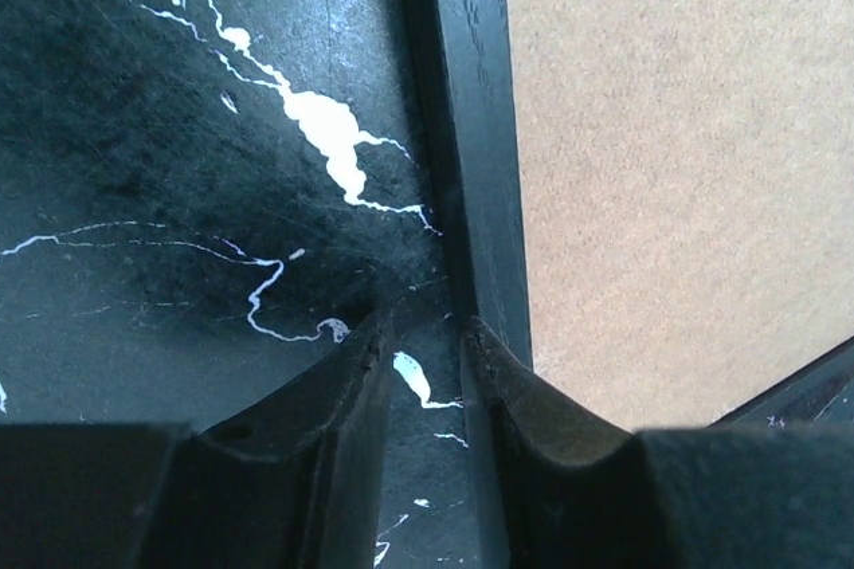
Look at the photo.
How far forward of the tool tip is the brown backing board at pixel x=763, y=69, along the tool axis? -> 6.0 centimeters or so.
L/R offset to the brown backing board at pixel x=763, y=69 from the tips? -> About 9.4 centimeters to the right.
